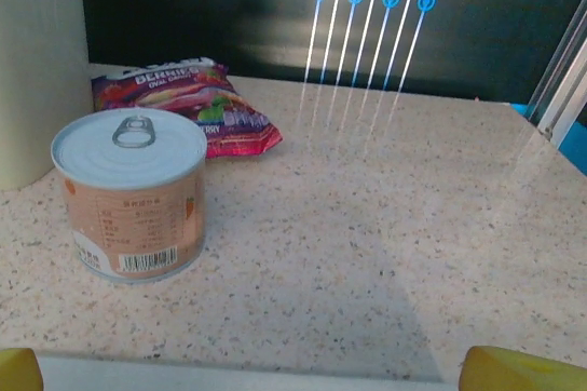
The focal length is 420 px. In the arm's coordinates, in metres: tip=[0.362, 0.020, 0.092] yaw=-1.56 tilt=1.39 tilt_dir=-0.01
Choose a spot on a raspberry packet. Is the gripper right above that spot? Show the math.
Raspberry packet: pixel (194, 90)
Where the gripper would land: below the image
Offset right in the image: about -0.036 m
Offset up in the image: about 0.270 m
Image right, in the arm's axes = (cos(yaw), sin(yaw)) = (cos(-1.56), sin(-1.56)) = (0.011, -1.000)
Image up, in the arm's axes = (-sin(yaw), cos(yaw)) = (1.000, 0.011)
Move = offset right * image right + offset up * image up = -0.036 * (0.011, -1.000) + 0.270 * (1.000, 0.011) = (0.270, 0.039) m
Target = tip + move = (0.362, 0.020) + (0.270, 0.039) = (0.632, 0.059) m
Distance to move = sqrt(0.270^2 + 0.039^2) = 0.273 m
Lined up (within 0.02 m)? 0.273 >= 0.02, so no
